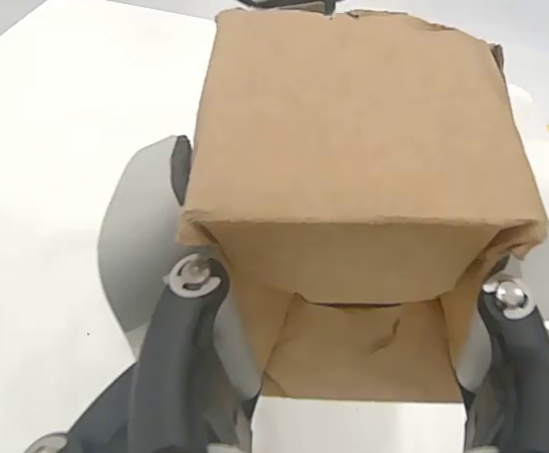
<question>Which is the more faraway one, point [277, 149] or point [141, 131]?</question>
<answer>point [141, 131]</answer>
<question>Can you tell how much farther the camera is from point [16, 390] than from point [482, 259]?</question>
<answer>0.179 metres</answer>
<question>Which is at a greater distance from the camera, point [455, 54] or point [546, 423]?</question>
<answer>point [455, 54]</answer>
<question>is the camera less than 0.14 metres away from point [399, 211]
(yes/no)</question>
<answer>yes</answer>
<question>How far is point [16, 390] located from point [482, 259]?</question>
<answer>0.265 metres</answer>
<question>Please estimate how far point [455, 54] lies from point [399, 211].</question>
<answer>0.054 metres</answer>
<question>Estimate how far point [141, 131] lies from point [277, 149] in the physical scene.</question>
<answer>0.351 metres</answer>
